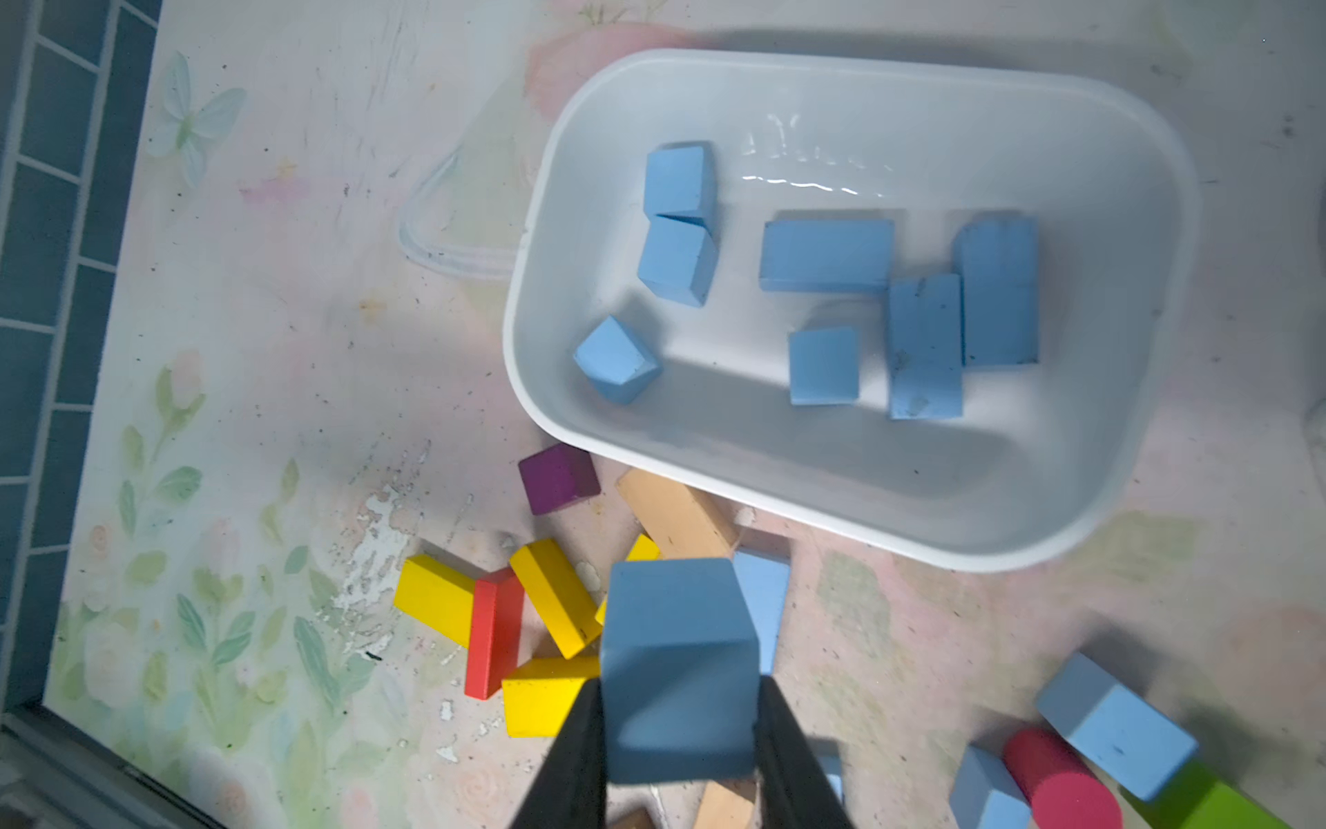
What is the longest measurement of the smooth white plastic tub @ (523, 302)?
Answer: 24.8 centimetres
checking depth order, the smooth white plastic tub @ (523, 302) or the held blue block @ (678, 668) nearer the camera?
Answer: the held blue block
